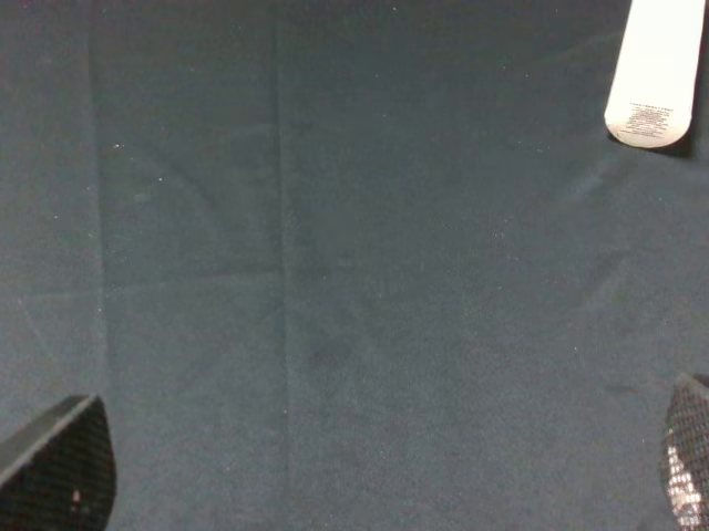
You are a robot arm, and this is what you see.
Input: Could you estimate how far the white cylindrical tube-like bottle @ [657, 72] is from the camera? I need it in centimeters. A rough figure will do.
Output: 43
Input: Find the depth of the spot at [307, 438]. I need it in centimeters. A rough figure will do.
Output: 35
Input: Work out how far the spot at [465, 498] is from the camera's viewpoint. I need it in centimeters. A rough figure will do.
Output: 34
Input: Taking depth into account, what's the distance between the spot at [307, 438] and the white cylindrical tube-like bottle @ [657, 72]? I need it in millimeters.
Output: 311
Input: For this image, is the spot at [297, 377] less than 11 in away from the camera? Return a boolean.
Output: false
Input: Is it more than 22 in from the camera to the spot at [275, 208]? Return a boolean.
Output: false
